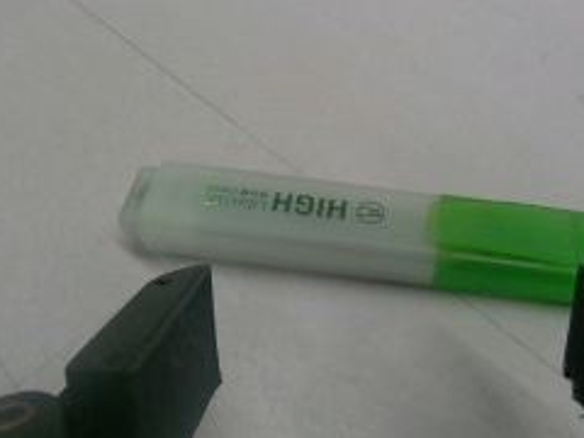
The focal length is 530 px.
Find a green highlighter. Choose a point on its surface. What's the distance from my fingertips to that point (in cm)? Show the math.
Where the fingertips would meet: at (386, 300), depth ≈ 11.2 cm
Green highlighter: at (495, 249), depth ≈ 13.1 cm
Forward = object depth − fingertip depth = 13.1 − 11.2 = 1.9 cm
Right of the fingertips ≈ 2.8 cm
Down from the fingertips ≈ -1.2 cm
Distance = √(forward² + right² + down²) = √(1.9² + 2.8² + (-1.2)²) = 3.6 cm
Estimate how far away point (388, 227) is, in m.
0.13
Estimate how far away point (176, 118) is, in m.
0.17
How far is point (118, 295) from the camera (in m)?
0.14
